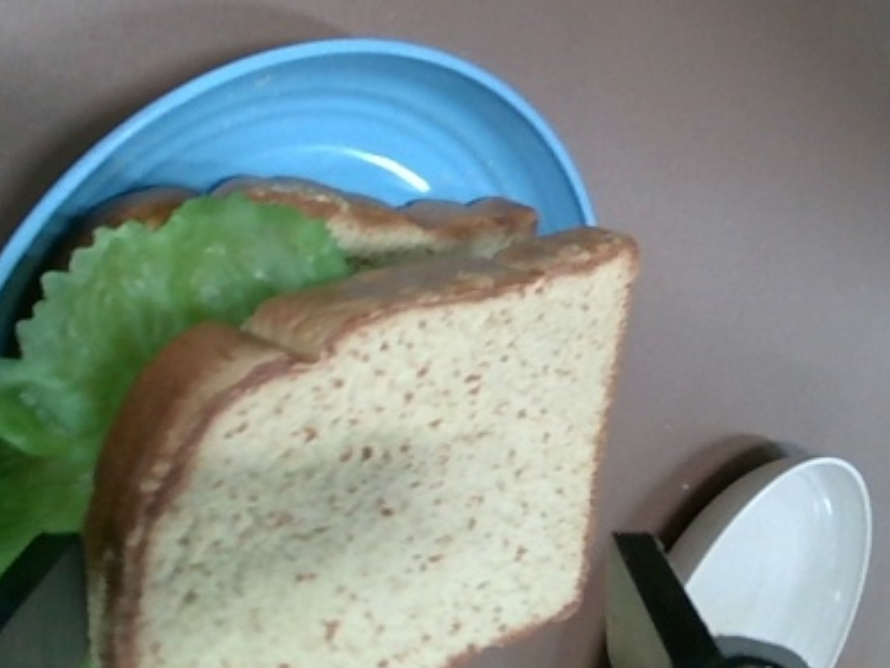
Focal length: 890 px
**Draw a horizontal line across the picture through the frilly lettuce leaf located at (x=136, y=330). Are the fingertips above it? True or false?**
false

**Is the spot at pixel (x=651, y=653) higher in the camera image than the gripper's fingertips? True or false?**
false

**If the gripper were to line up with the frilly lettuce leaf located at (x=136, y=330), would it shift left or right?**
left

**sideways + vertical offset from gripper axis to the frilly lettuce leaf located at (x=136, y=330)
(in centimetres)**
4.4 cm left, then 3.7 cm up

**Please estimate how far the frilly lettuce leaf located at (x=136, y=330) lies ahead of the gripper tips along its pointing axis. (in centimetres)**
approx. 1.9 cm

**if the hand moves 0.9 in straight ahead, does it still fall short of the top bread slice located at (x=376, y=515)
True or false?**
false

